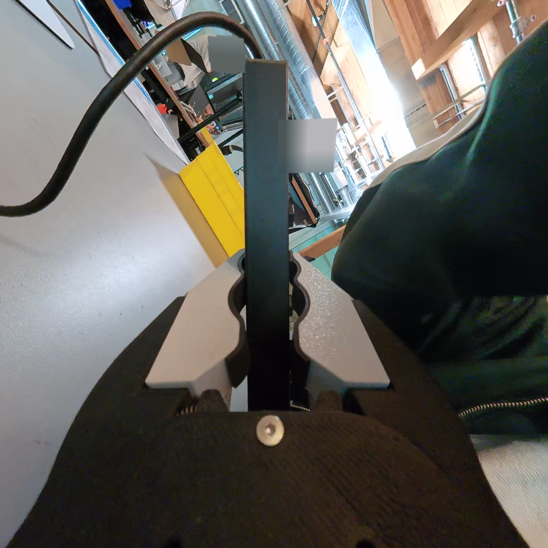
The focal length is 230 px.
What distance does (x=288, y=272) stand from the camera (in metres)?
0.105

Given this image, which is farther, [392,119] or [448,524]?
[392,119]

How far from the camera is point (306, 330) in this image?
79 millimetres

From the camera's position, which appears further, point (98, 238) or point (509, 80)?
point (98, 238)

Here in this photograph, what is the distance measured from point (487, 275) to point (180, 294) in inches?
9.23

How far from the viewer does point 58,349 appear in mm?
98

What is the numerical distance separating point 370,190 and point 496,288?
4.57 inches

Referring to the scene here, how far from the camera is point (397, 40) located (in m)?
2.210

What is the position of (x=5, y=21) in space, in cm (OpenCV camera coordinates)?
(-22.8, -21.5, 19.5)

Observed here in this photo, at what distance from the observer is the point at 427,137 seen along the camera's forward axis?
7.889 ft

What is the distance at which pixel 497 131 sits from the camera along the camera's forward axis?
0.345 ft

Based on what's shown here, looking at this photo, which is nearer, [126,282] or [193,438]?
[193,438]

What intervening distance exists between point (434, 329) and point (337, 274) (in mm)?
95

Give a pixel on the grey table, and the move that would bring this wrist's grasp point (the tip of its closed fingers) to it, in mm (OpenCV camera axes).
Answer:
(89, 296), offset (-101, 27, -26)

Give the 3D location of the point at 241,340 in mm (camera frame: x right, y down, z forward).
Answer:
(-11, 22, 76)

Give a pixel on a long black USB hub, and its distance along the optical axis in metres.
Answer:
(265, 177), 0.101 metres

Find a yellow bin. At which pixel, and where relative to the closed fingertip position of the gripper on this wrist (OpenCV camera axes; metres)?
[213,201], offset (-0.129, -0.140, 0.340)

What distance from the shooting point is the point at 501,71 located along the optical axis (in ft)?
0.330

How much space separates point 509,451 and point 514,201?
21.6 centimetres

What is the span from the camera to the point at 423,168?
0.477 ft
